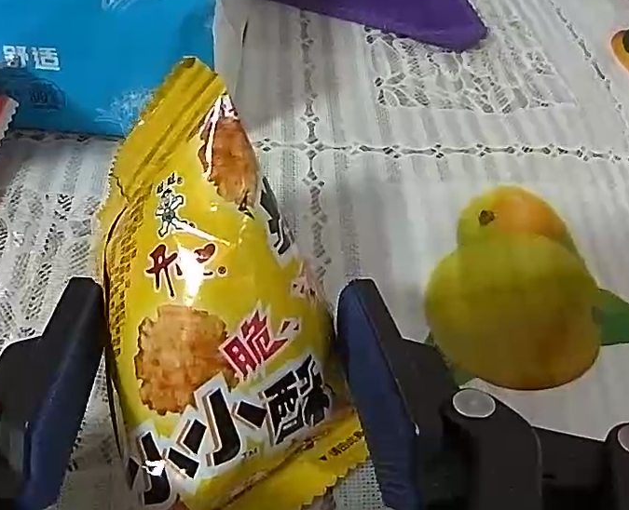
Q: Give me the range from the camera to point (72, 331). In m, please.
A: 0.093 metres.
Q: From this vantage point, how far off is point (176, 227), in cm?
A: 9.6 centimetres.
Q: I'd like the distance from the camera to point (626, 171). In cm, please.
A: 18.2 centimetres.
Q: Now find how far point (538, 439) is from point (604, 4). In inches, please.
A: 10.1 inches.
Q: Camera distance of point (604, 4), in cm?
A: 25.1 centimetres.
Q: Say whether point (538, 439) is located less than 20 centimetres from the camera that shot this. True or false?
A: True.
